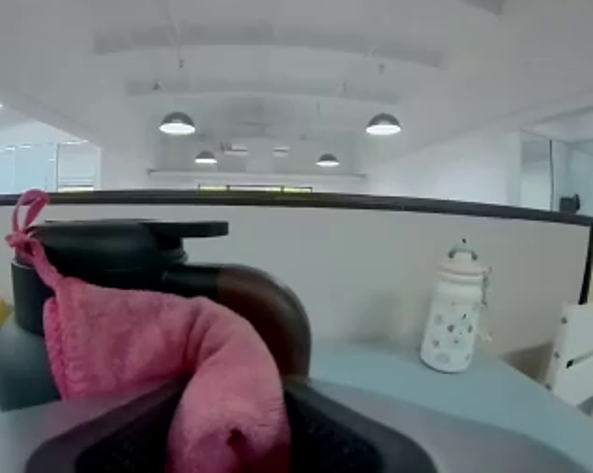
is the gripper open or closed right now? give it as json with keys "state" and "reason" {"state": "partly closed", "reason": "the soft fabric is bunched between the two dark fingers, so they can't be fully shut"}
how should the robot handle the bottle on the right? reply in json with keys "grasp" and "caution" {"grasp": "close around the middle of the body from the side and keep it upright", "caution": "grip gently and move slowly, since it could tip over or have liquid inside"}
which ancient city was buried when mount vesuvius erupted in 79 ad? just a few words pompeii, along with herculaneum
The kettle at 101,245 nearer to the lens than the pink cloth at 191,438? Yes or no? No
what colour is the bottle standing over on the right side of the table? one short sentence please The bottle is mostly white.
